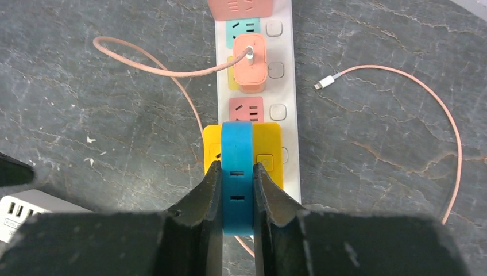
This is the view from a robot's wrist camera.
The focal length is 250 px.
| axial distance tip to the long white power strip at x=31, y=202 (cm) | 3.1 |
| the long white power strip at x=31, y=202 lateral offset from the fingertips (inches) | left: 8.7 |
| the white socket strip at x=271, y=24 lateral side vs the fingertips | right |
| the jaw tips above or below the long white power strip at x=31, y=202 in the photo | above |
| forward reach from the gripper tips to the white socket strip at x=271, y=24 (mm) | 172 |
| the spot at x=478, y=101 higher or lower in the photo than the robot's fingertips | higher |
